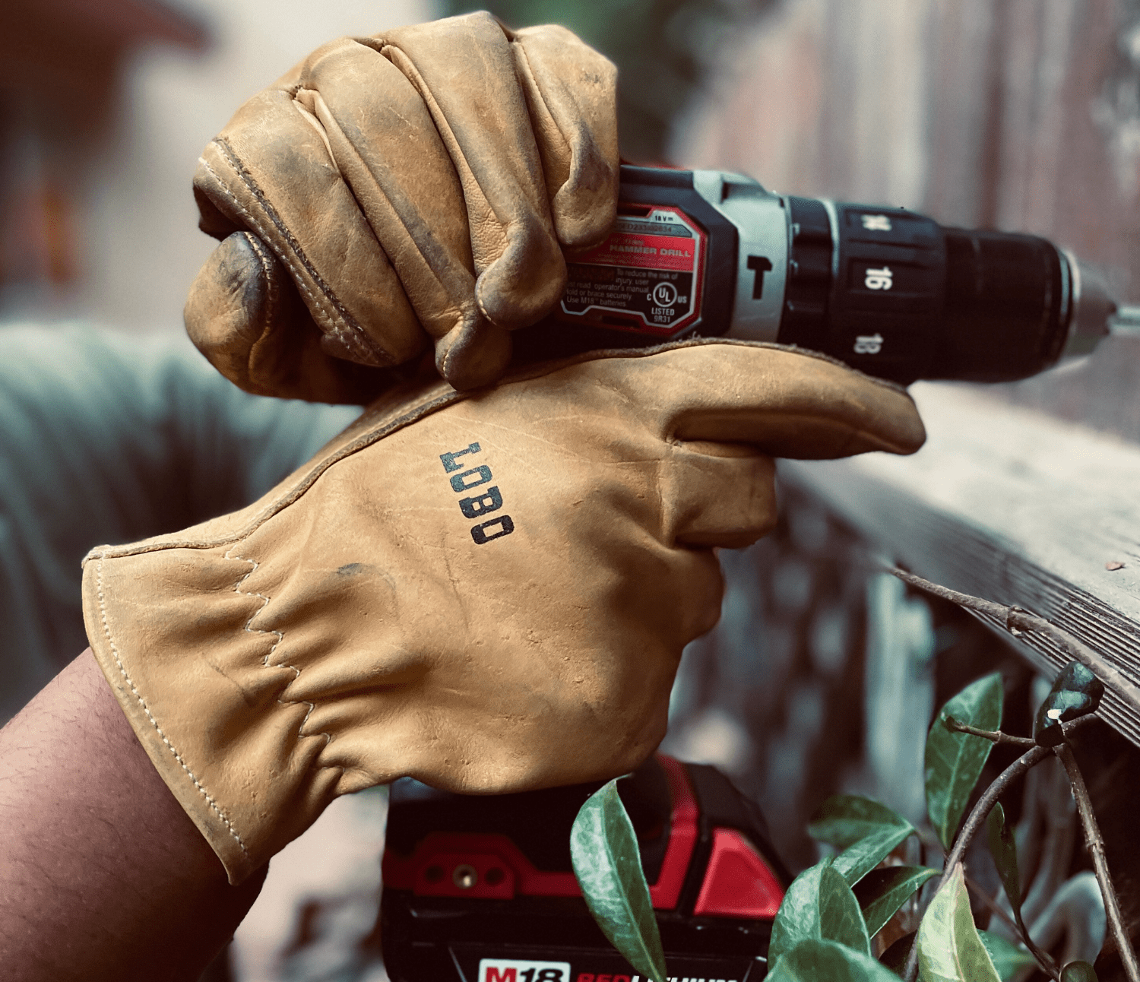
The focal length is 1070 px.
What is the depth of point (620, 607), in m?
0.28
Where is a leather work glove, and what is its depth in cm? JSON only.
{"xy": [465, 585], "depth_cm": 26.2}
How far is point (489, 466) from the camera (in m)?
0.27
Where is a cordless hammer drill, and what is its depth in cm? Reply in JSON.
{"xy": [822, 284], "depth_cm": 29.8}
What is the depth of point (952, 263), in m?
0.31
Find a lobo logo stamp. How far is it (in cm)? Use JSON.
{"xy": [480, 498], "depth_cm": 26.5}
